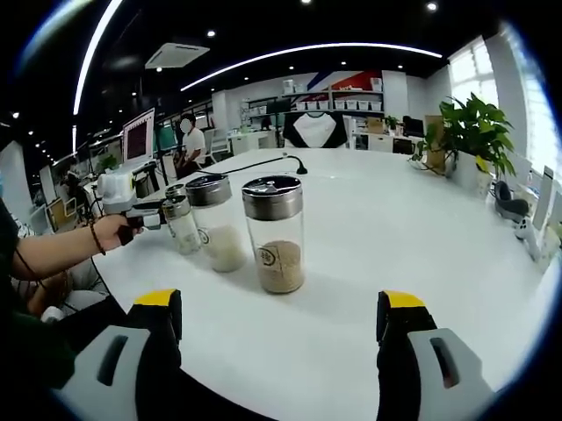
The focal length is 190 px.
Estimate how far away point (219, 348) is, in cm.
13.3
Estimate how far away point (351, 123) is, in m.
2.398
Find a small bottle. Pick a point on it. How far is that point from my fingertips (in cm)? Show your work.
Where the fingertips would meet: at (294, 285), depth ≈ 12.8 cm
Small bottle: at (272, 199), depth ≈ 14.7 cm
Ahead = object depth − fingertip depth = 14.7 − 12.8 = 1.9 cm
Right of the fingertips ≈ -1.7 cm
Down from the fingertips ≈ -6.4 cm
Distance = √(ahead² + right² + down²) = √(1.9² + (-1.7)² + (-6.4)²) = 6.9 cm
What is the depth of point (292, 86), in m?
4.459
